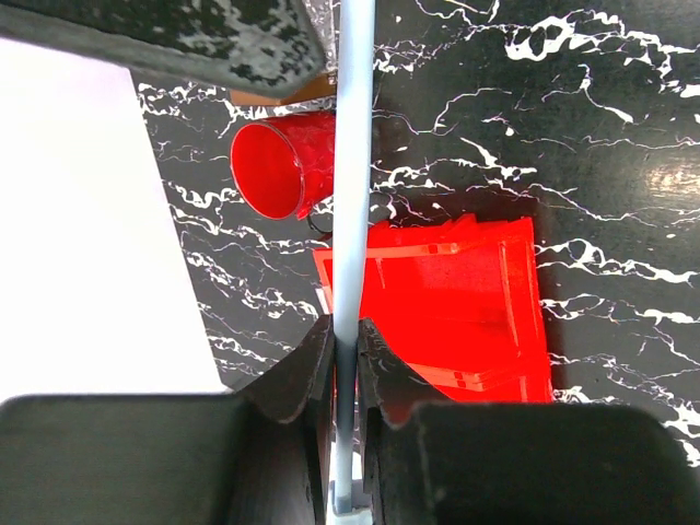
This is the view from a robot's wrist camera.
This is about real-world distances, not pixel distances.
distance pixel (96, 128) to pixel (88, 299): 229 mm
more remote of pixel (88, 299) and pixel (234, 149): pixel (88, 299)
pixel (591, 427)-pixel (468, 55) closer to camera: pixel (591, 427)
proximity winner pixel (96, 128) vs pixel (131, 351): pixel (96, 128)
true distance pixel (468, 55) to pixel (591, 427): 340 mm
